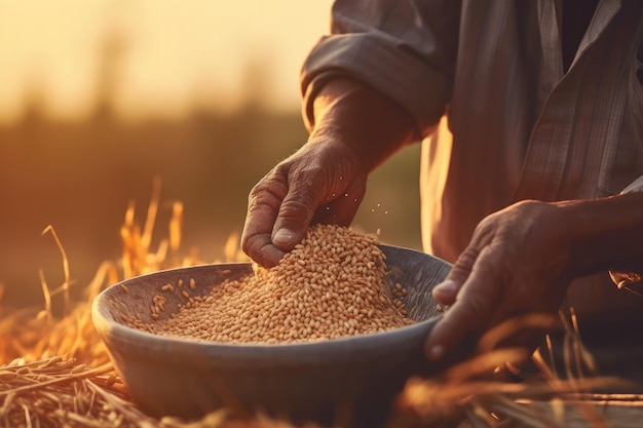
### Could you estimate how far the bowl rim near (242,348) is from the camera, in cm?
Around 103.4 centimetres

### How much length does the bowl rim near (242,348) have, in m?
Around 0.300 metres

